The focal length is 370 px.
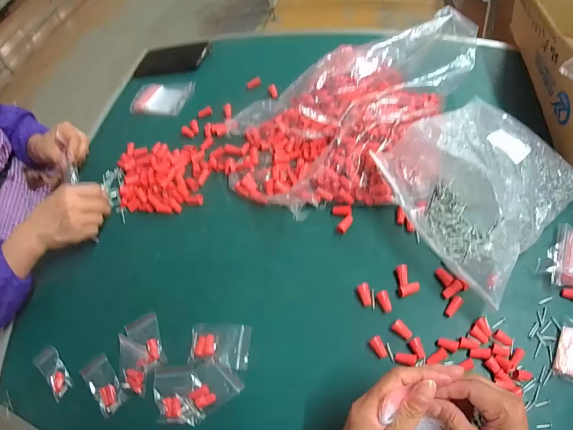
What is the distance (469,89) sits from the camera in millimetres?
515

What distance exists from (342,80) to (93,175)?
422 millimetres

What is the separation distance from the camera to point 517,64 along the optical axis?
0.550m

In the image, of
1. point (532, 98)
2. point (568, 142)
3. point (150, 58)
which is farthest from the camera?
point (150, 58)

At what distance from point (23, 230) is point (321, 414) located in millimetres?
423

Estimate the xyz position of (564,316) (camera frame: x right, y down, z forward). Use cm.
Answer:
(31.1, 10.9, 32.2)

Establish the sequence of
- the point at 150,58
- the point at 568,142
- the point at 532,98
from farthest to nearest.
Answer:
the point at 150,58
the point at 532,98
the point at 568,142

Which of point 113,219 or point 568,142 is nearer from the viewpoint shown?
point 568,142

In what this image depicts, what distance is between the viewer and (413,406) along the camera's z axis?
0.795ft

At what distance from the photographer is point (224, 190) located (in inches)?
19.64

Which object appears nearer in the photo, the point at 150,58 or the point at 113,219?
the point at 113,219

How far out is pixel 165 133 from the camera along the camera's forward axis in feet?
1.891

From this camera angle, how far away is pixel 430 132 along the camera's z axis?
0.387m

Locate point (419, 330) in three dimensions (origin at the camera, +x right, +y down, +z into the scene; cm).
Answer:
(13.6, 11.8, 35.4)

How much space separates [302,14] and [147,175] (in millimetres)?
1858

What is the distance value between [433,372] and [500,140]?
0.295 m

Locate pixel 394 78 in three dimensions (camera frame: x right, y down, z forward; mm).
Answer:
(155, -203, 508)

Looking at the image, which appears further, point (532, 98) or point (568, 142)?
point (532, 98)

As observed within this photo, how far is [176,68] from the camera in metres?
0.678

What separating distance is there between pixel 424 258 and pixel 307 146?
0.687ft

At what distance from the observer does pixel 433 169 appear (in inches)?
16.65

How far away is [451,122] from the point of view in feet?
1.288

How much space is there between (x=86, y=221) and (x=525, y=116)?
0.655m
